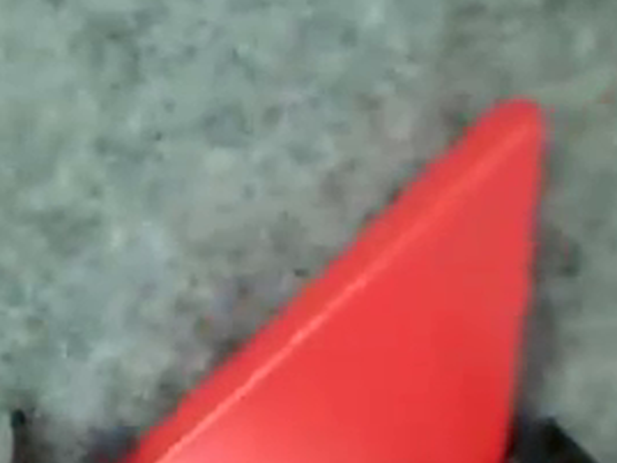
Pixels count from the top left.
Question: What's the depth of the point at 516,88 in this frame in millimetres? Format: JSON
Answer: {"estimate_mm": 107}

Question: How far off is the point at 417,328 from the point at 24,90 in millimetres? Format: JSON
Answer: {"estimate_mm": 45}

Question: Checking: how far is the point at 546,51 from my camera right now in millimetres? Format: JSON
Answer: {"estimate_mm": 107}

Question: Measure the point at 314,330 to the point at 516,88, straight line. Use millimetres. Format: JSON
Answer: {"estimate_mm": 31}

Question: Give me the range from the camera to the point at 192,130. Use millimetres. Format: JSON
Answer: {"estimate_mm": 103}

